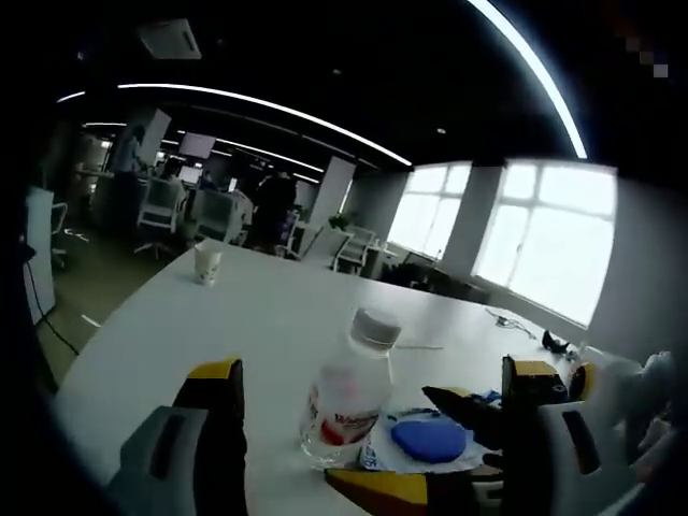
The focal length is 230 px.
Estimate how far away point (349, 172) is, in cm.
555.1
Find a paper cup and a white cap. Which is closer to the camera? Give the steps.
Paper cup: at (209, 252), depth ≈ 42.0 cm
White cap: at (376, 328), depth ≈ 13.7 cm
Depths: 13.7 < 42.0
Answer: white cap
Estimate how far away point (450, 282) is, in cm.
268.0
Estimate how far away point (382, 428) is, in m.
0.229
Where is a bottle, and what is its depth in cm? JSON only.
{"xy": [349, 392], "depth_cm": 13.4}
